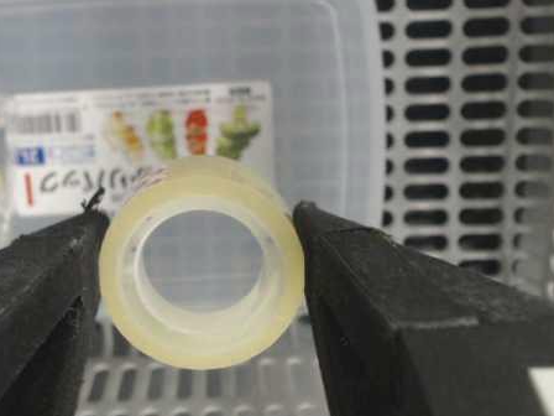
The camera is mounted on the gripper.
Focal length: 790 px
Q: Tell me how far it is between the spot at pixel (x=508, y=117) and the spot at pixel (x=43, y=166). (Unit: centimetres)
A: 24.2
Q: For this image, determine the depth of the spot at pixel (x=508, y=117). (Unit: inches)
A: 16.7
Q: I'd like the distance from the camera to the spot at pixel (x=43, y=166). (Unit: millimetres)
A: 334
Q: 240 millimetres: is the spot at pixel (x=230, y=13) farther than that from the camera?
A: Yes
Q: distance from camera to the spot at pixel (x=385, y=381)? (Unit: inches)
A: 4.0
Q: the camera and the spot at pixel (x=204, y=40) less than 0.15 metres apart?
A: No
